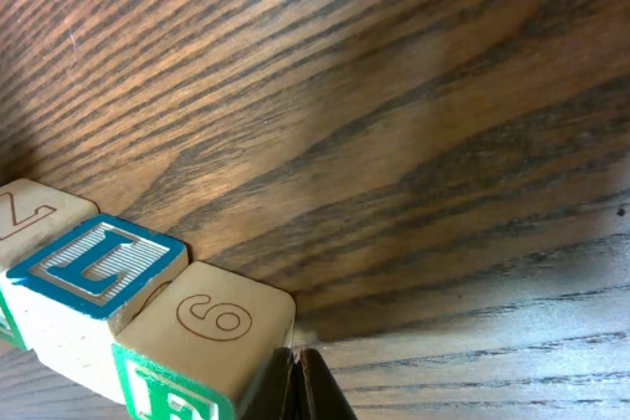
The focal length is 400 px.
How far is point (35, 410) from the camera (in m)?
0.223
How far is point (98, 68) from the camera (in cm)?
8.8
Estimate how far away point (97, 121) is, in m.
0.095
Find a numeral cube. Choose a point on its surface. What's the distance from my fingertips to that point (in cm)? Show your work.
Where the fingertips would meet: at (292, 370), depth ≈ 9.5 cm
Numeral cube: at (86, 283), depth ≈ 8.9 cm
Ahead = object depth - fingertip depth = 8.9 - 9.5 = -0.6 cm
Right of the fingertips ≈ -4.6 cm
Down from the fingertips ≈ -2.1 cm
Distance = √(ahead² + right² + down²) = √((-0.6)² + (-4.6)² + (-2.1)²) = 5.1 cm
